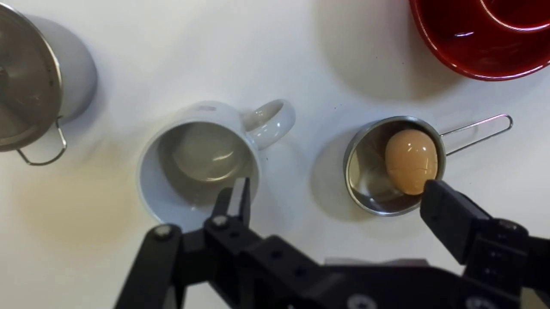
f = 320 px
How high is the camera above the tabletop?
294 mm
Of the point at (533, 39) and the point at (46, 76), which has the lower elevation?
the point at (533, 39)
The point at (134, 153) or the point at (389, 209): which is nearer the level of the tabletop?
the point at (134, 153)
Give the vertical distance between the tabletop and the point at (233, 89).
0 mm
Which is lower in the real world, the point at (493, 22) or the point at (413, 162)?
the point at (413, 162)
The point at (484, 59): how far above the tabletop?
39 mm
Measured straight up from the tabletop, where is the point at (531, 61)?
47 mm
